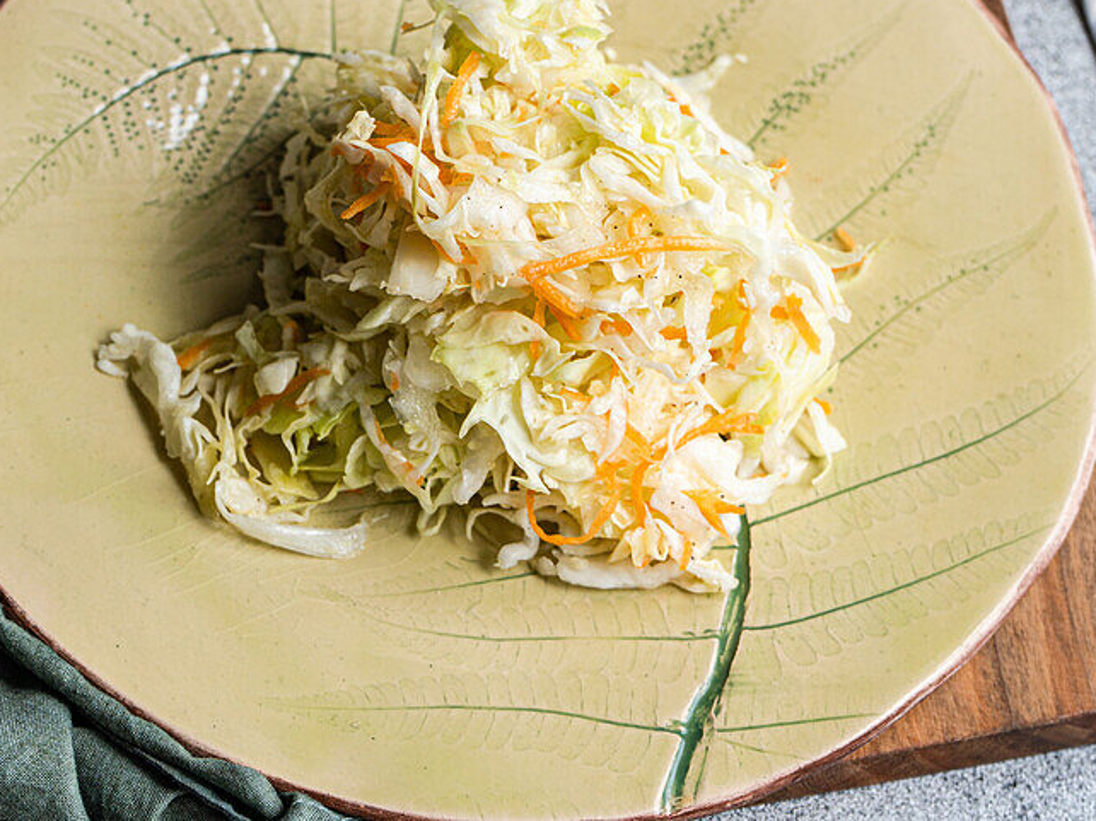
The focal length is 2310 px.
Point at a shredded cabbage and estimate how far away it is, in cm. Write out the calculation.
Pixel: (516, 313)
Edge pixels: (98, 352), (859, 267)
Apparent size = sqrt((859 - 98)^2 + (352 - 267)^2) = 766 px
Actual size ≈ 13.0 cm
Depth = focal length * actual size / apparent size = 2310 * 13.0 / 766 = 39.2 cm
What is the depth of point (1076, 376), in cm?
41.6
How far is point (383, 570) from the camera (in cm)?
39.9
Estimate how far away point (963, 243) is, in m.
0.433
